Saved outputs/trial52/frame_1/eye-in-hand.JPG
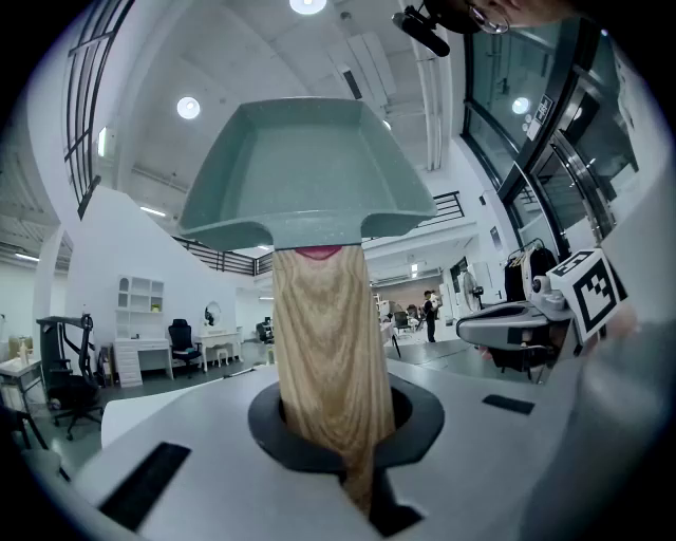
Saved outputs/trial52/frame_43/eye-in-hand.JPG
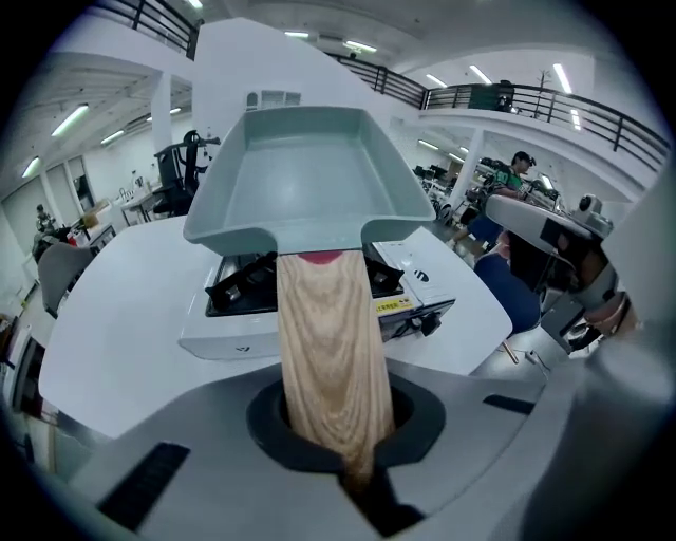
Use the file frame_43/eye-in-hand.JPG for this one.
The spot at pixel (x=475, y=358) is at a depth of 0.7 feet.
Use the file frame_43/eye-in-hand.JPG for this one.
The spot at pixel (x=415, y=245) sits 1.5 feet from the camera.
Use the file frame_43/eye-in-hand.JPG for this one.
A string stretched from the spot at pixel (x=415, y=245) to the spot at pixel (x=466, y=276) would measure 0.6 feet.
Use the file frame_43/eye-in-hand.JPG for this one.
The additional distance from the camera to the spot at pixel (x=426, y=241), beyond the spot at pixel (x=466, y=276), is 0.4 feet.
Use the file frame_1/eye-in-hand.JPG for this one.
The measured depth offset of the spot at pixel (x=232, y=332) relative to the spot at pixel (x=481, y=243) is 1.8 feet.
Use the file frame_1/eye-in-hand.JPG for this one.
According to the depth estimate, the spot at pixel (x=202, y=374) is 7.4 feet from the camera.
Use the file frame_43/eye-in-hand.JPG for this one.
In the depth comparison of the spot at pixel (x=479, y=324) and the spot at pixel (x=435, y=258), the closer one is the spot at pixel (x=479, y=324).
